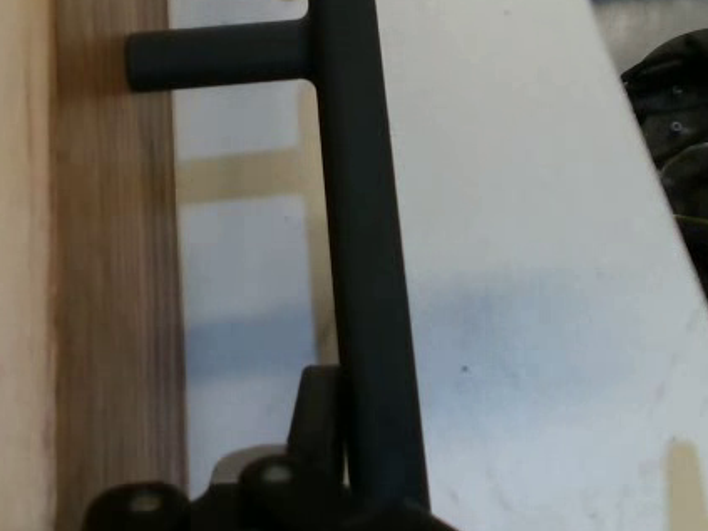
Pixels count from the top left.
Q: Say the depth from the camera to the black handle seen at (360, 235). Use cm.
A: 18.8cm.
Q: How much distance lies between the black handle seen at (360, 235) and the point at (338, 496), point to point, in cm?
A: 7.3cm.
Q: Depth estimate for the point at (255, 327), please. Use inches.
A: 10.7in.
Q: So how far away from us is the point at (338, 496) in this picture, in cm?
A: 12.3cm.
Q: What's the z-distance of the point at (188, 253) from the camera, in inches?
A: 11.0in.
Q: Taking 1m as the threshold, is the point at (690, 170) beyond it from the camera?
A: No.
